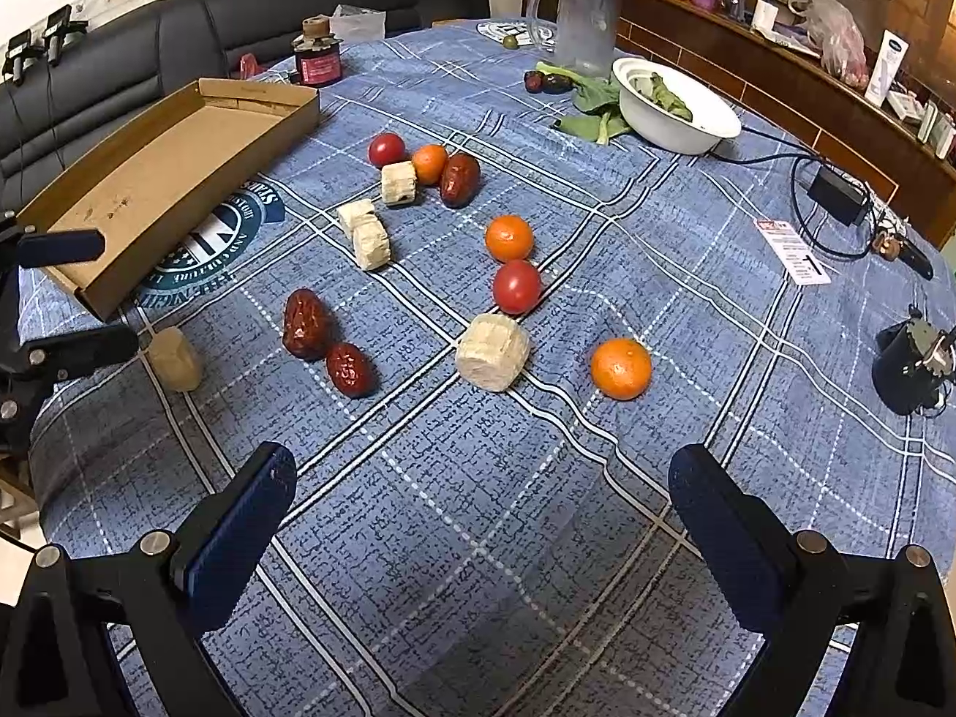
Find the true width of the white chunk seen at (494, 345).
34 millimetres.
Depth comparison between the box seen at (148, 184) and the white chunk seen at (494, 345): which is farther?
The box.
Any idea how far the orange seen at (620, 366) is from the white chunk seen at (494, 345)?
66 millimetres.
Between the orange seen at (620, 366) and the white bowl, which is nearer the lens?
The orange.
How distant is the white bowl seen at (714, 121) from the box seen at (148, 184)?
586 millimetres.
